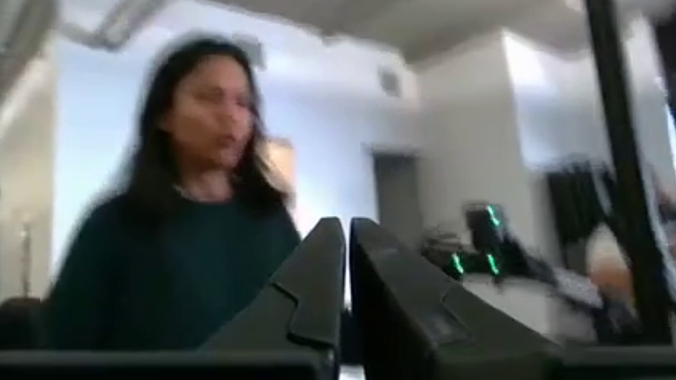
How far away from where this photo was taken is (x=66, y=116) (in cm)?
310.6

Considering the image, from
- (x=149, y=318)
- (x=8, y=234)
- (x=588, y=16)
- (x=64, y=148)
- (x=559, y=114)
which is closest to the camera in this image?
(x=149, y=318)

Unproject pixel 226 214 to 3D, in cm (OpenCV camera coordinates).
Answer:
(-16.7, 3.5, 77.6)

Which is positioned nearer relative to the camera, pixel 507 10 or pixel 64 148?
pixel 64 148

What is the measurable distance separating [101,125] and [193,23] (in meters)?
0.998

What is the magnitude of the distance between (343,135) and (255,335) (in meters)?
4.317

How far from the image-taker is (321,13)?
3.884 m

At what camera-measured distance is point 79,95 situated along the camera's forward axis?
3.154 metres

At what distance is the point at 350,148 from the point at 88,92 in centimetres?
207.6

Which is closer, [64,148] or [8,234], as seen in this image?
[64,148]

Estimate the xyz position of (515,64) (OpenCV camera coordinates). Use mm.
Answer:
(1432, -1020, 4269)

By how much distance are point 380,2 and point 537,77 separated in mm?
1540

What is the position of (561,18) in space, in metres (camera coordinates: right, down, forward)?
(1.691, -1.303, 3.975)

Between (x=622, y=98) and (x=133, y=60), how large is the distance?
3.220 m

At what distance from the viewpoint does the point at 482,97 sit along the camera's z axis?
441.1 cm

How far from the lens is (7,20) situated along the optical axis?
3.180 meters

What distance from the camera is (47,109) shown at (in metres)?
3.115

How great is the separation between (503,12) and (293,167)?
195.9 cm

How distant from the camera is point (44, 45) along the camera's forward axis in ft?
10.509

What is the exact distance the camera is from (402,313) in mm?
71

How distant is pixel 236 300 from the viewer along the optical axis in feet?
2.389

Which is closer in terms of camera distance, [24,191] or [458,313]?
[458,313]

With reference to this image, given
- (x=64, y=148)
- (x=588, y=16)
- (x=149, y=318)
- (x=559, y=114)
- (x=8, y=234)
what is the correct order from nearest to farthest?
(x=149, y=318), (x=588, y=16), (x=64, y=148), (x=8, y=234), (x=559, y=114)
